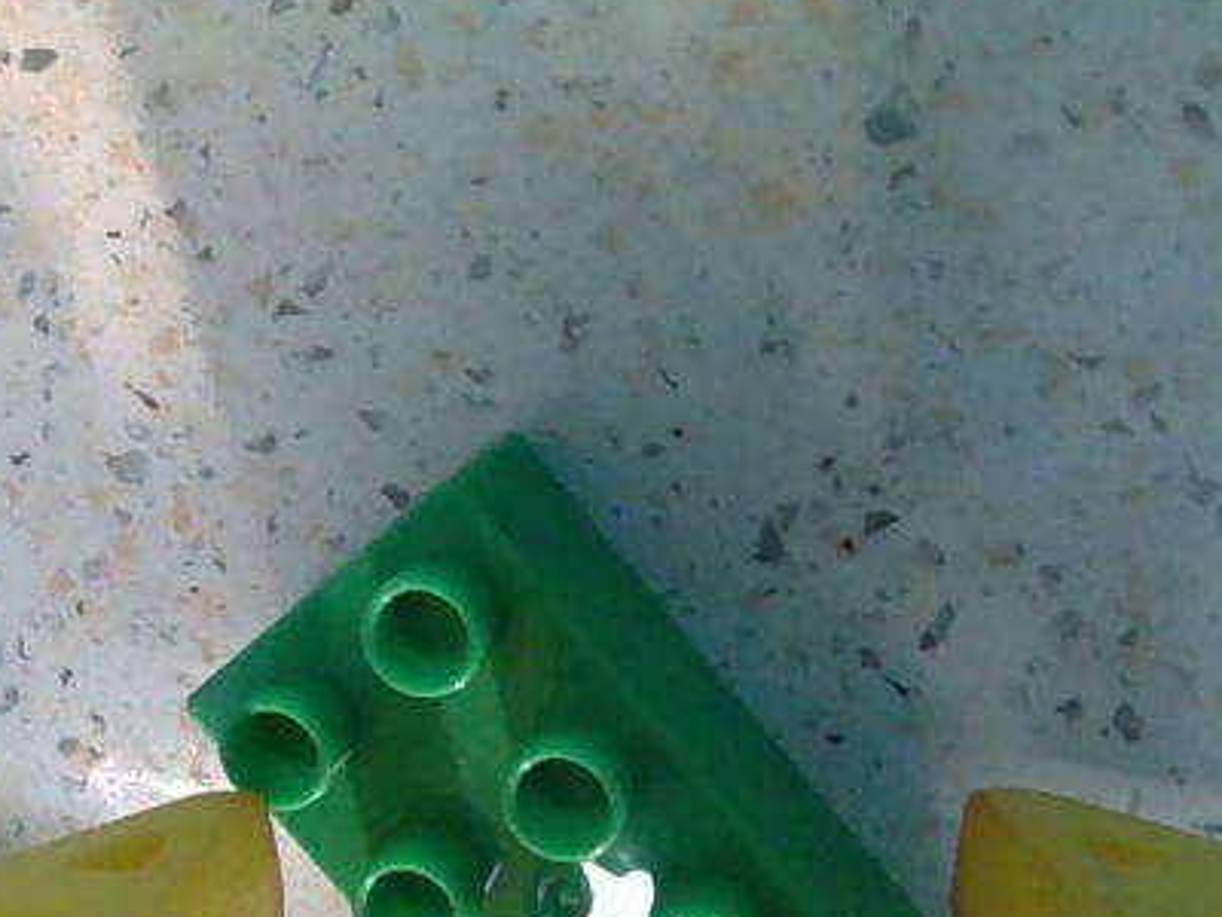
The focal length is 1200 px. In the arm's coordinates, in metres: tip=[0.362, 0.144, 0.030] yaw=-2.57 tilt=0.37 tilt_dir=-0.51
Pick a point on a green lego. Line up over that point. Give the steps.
Green lego: at (554, 817)
Going straight down, the gripper lands at: (615, 854)
Offset right in the image ≈ -0.004 m
Offset up in the image ≈ 0.005 m
Image right, in the arm's axes = (cos(yaw), sin(yaw)) = (cos(-2.57), sin(-2.57)) = (-0.841, -0.541)
Image up, in the arm's axes = (-sin(yaw), cos(yaw)) = (0.541, -0.841)
Move = offset right · image right + offset up · image up = -0.004 · (-0.841, -0.541) + 0.005 · (0.541, -0.841) = (0.006, -0.002) m
Goal = tip + move = (0.362, 0.144) + (0.006, -0.002) = (0.368, 0.142) m
Length of the move = √(0.006² + (-0.002)²) = 0.006 m
Already lined up (within 0.02 m)? 0.006 < 0.02, so yes
